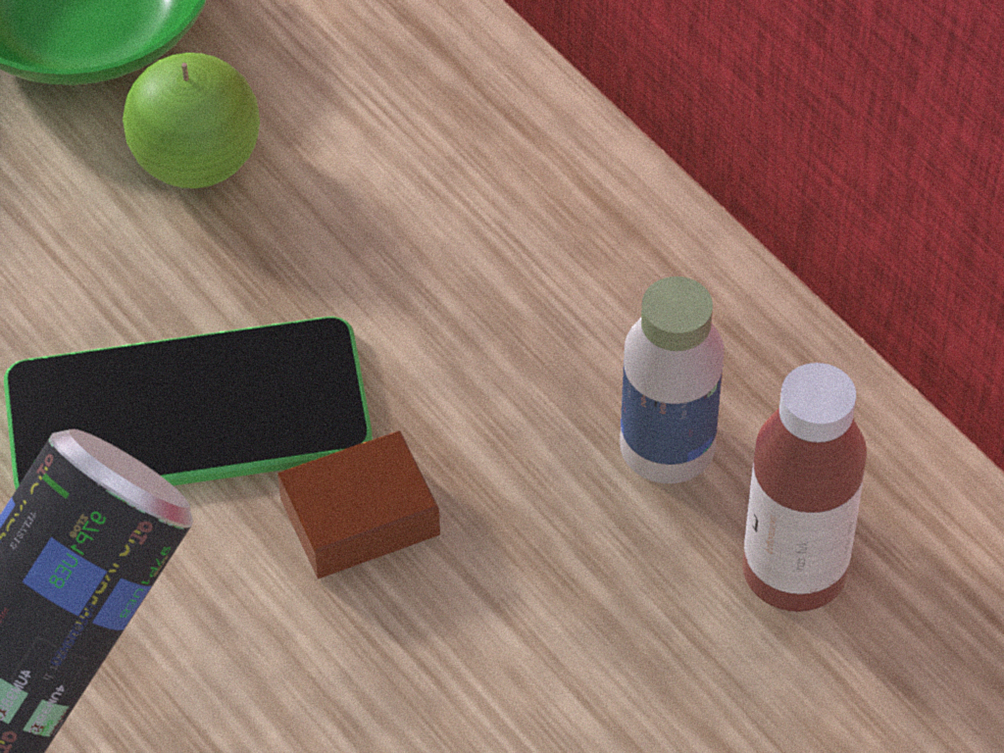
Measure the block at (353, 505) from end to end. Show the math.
True size ≈ 6.0 cm
Opposite edges: (295, 527), (425, 480)
Size in pixels = √((425 − 295)² + (527 − 480)²) = 138 px
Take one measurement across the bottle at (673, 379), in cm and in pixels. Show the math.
True size ≈ 4.3 cm
Opposite edges: (622, 376), (721, 383)
Size in pixels = √((721 − 622)² + (383 − 376)²) = 99 px
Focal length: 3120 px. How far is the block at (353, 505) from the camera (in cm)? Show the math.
Depth = focal length × true size ÷ size in pixels = 3120 × 6.0 ÷ 138 = 135.7 cm
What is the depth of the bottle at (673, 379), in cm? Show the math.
Depth = focal length × true size ÷ size in pixels = 3120 × 4.3 ÷ 99 = 135.5 cm
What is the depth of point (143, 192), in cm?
148.7
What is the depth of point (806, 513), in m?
1.29
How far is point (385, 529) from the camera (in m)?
1.35
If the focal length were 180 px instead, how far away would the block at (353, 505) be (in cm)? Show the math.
Depth = focal length × true size ÷ size in pixels = 180 × 6.0 ÷ 138 = 7.8 cm
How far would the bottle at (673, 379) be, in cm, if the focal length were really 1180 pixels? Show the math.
Depth = focal length × true size ÷ size in pixels = 1180 × 4.3 ÷ 99 = 51.3 cm
